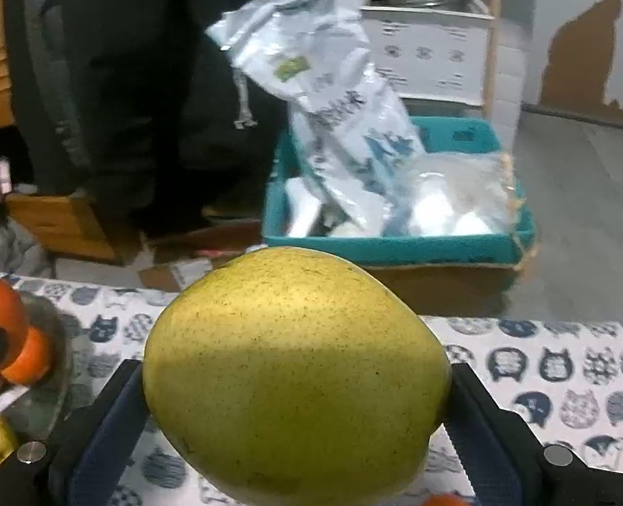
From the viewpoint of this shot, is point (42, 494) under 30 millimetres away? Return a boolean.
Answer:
false
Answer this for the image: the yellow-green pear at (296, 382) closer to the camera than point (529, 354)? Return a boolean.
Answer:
true
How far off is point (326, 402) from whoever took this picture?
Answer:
89 millimetres from the camera.
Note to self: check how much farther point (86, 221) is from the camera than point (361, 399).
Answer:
It's 791 millimetres farther away.
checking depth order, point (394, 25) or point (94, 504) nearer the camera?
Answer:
Point (94, 504).
